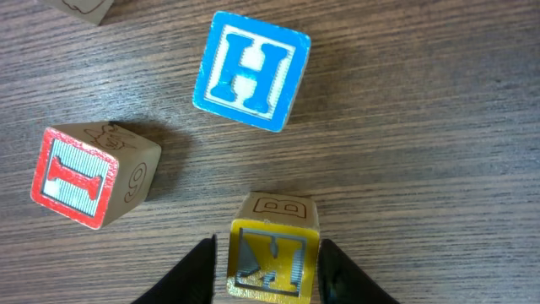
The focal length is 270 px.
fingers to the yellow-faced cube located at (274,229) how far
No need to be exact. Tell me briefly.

Around 1 centimeter to the yellow-faced cube located at (274,229).

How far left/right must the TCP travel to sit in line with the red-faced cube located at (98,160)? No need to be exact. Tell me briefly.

My estimate is 6 centimeters to the left.

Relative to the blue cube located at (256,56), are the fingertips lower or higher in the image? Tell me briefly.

The fingertips are lower in the image.

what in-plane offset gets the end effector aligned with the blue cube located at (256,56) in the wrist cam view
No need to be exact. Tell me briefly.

Jog 0 centimeters to the left and 6 centimeters up.

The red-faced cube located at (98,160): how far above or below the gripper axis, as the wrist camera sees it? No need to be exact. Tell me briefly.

Target offset 3 centimeters up.

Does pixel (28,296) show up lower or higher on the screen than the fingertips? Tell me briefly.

In the 2D image, pixel (28,296) appears lower than the fingertips.

